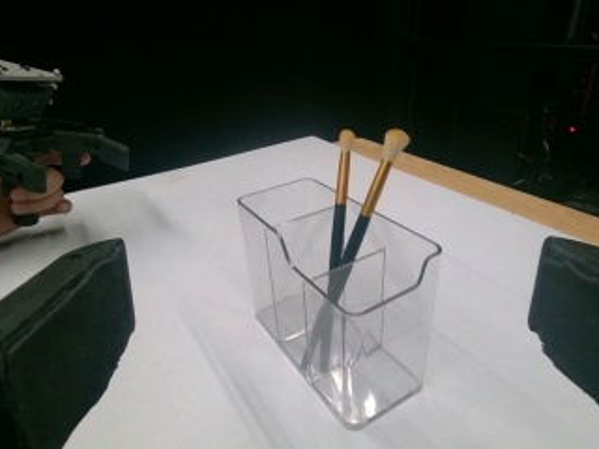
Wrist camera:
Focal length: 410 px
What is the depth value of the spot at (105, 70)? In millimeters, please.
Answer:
approx. 817 millimeters
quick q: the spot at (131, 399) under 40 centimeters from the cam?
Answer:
yes
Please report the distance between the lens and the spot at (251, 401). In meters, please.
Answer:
approx. 0.252 meters
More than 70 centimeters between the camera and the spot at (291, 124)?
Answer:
yes
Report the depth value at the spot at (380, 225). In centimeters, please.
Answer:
approx. 24.5 centimeters
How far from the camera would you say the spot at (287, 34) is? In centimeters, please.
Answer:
approx. 104.2 centimeters
